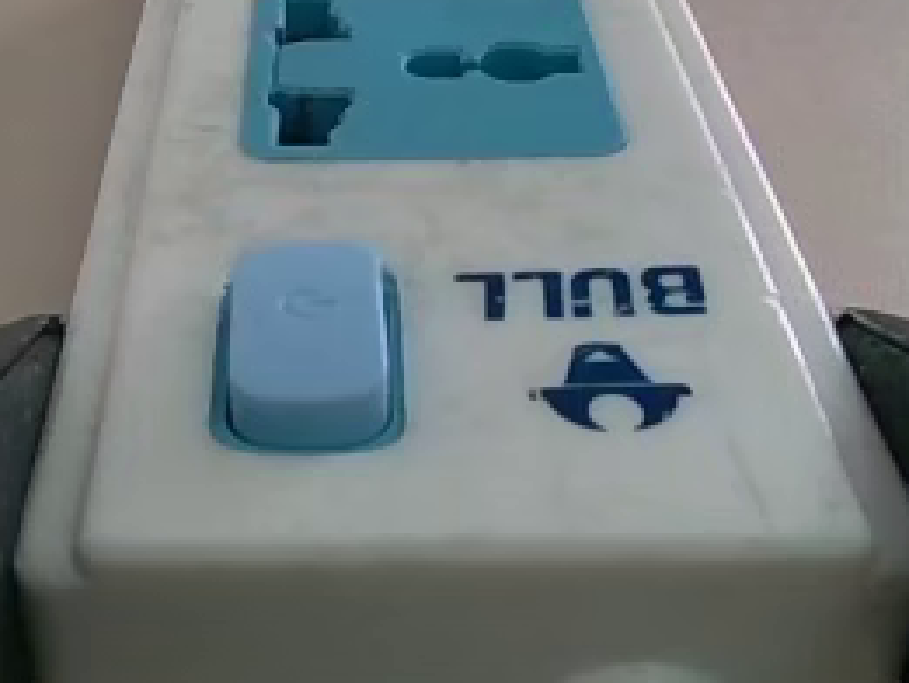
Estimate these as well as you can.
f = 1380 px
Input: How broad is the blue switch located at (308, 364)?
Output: 1.2 cm, roughly.
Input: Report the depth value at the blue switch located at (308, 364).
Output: The camera is 8.9 cm from the blue switch located at (308, 364).
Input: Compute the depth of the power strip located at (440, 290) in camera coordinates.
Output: It's roughly 10.0 cm from the lens.
